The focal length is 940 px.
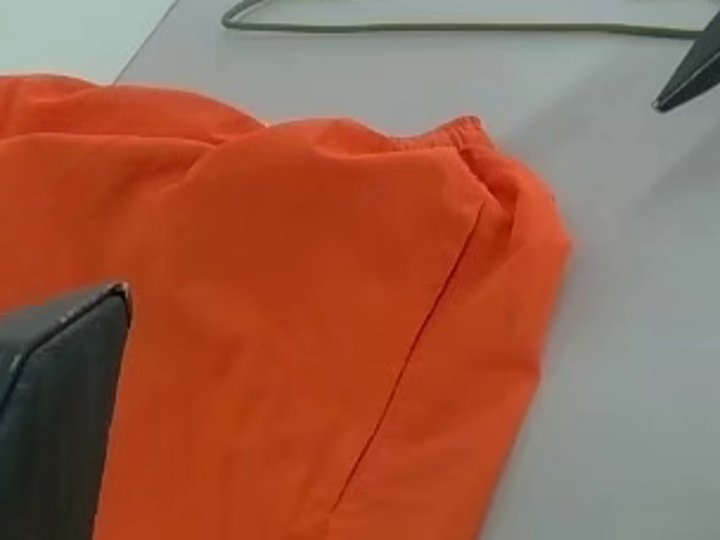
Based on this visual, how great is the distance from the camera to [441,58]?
47.3cm

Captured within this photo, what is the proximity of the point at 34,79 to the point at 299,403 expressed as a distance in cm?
19.7

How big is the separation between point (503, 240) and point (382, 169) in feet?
0.165

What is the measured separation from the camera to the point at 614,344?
1.068ft

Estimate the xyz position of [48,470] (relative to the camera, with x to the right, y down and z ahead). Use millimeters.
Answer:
(-26, 17, 77)

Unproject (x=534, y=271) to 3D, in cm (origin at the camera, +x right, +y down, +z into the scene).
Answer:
(6.0, 0.0, 32.5)

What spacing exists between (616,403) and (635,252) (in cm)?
7.2

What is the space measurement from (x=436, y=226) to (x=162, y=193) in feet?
0.334

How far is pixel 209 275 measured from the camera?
0.337 meters

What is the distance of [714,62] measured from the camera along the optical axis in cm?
36.2

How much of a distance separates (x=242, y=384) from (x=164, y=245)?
0.209 feet

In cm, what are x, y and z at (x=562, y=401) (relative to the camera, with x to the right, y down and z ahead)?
(6.7, 4.4, 31.3)

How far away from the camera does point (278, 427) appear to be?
0.989ft

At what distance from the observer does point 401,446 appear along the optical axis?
289 mm

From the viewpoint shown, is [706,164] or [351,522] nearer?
[351,522]

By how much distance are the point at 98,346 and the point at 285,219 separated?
0.247 metres

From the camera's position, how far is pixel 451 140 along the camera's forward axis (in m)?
0.379

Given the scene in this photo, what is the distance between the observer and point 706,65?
363mm

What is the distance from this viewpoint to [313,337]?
0.321 m

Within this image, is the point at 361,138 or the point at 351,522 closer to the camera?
the point at 351,522
